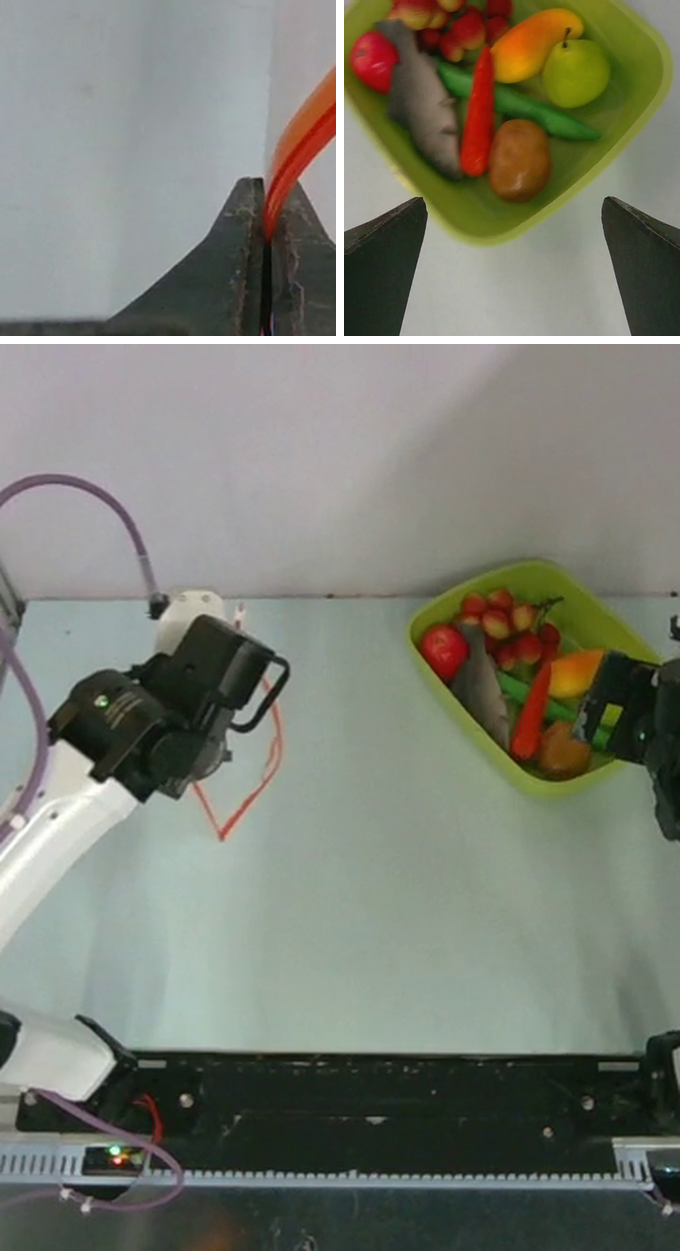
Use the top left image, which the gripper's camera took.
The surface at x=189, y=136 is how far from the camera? Looking through the camera, the surface at x=189, y=136 is about 447 mm away.
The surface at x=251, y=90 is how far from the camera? Looking through the camera, the surface at x=251, y=90 is about 431 mm away.
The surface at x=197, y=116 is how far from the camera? Looking through the camera, the surface at x=197, y=116 is about 444 mm away.
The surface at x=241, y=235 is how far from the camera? Looking through the camera, the surface at x=241, y=235 is about 112 mm away.
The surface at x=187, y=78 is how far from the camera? Looking through the camera, the surface at x=187, y=78 is about 444 mm away.
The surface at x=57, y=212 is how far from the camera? Looking through the camera, the surface at x=57, y=212 is about 481 mm away.
